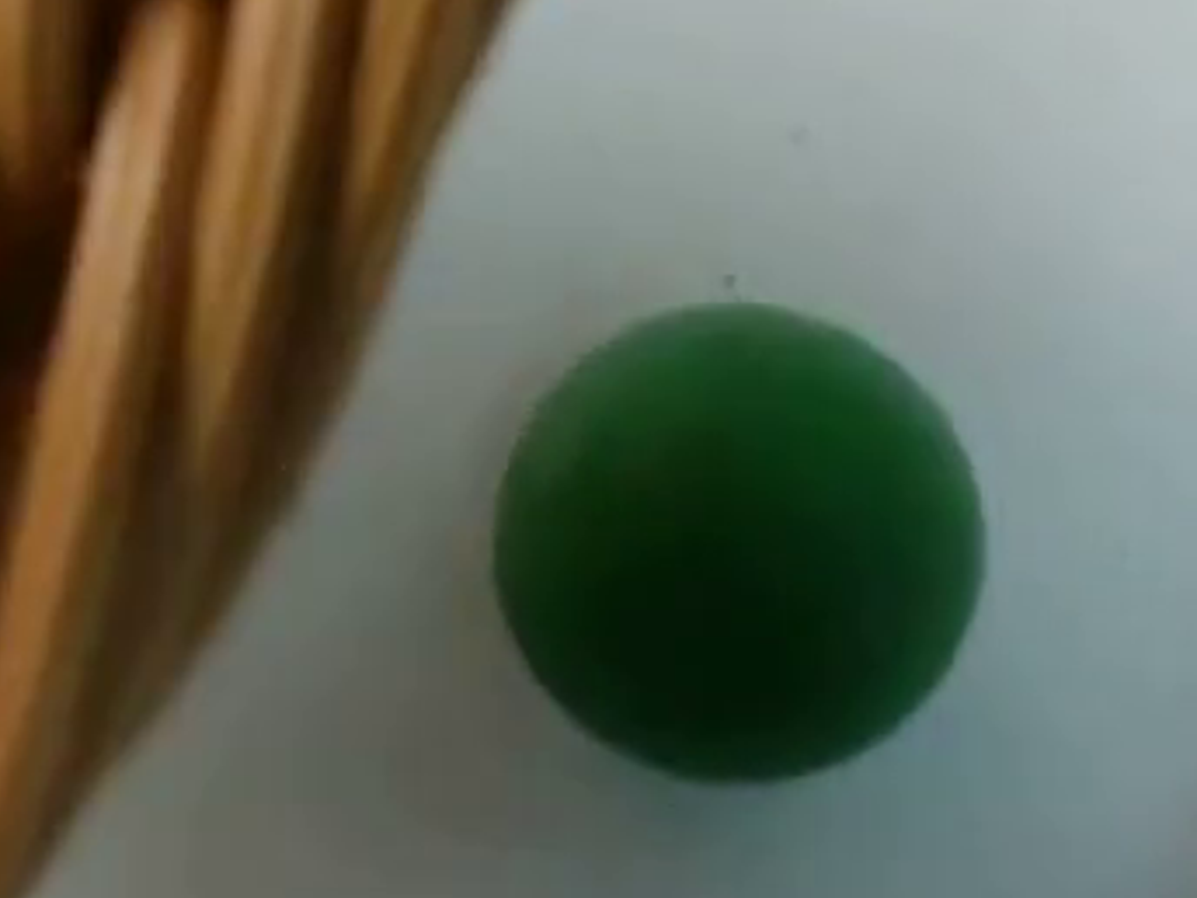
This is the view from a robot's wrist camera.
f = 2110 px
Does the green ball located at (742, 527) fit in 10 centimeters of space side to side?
Yes.
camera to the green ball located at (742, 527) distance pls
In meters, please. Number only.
0.183
